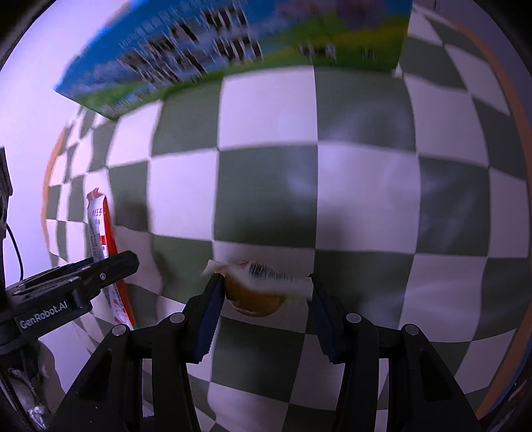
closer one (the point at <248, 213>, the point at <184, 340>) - the point at <184, 340>
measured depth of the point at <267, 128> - 6 inches
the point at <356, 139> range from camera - 5 inches
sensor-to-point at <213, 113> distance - 6 inches
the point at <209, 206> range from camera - 7 inches
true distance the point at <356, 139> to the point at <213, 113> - 5 inches
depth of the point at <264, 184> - 6 inches
